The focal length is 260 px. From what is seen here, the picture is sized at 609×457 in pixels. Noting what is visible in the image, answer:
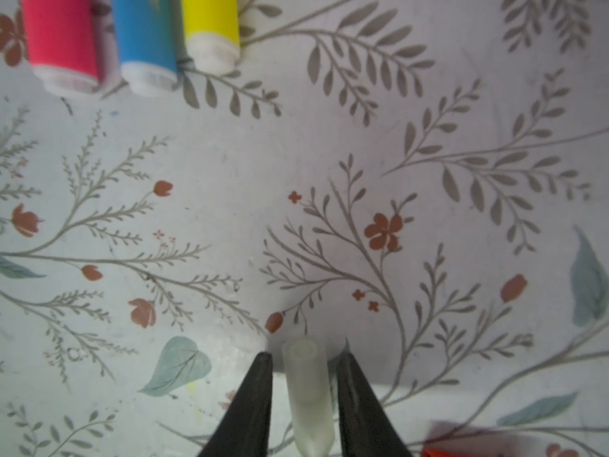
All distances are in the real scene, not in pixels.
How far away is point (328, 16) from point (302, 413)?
127mm

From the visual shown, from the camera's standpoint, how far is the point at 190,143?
88mm

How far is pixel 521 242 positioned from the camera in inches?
3.34

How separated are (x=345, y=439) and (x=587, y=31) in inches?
5.42

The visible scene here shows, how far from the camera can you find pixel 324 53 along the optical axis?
8.0cm

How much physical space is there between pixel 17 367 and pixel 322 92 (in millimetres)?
165

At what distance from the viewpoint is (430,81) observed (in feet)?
0.258

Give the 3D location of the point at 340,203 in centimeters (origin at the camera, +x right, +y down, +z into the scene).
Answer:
(1.2, -0.8, 8.8)

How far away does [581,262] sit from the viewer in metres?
0.084

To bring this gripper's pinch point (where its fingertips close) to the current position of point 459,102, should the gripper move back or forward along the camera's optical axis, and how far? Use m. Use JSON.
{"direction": "back", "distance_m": 0.017}

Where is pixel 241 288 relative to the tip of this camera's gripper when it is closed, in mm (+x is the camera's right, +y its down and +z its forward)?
(-23, -27, 1)

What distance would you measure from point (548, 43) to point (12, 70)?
17.6 centimetres

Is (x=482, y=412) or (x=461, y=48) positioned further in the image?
(x=482, y=412)

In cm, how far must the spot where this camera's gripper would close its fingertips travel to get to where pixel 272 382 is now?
1.3

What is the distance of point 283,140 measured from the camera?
0.280 feet

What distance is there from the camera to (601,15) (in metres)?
0.072

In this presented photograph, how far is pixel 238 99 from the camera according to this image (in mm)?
84

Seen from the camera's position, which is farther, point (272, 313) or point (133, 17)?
point (272, 313)

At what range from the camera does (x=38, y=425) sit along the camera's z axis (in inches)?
4.58

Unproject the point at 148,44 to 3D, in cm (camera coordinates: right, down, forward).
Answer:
(-4.5, -4.9, 7.2)

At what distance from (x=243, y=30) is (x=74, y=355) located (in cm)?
13.6

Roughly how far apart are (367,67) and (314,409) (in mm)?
112

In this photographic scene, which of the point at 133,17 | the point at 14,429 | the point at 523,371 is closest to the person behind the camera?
the point at 133,17

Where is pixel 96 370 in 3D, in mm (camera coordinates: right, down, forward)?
(-87, 55, 108)

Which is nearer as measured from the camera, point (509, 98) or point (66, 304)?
point (509, 98)

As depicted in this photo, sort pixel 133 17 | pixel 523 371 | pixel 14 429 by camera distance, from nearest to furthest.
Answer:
pixel 133 17
pixel 523 371
pixel 14 429

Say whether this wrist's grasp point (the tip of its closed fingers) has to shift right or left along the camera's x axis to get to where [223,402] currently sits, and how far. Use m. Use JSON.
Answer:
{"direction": "left", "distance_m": 0.032}
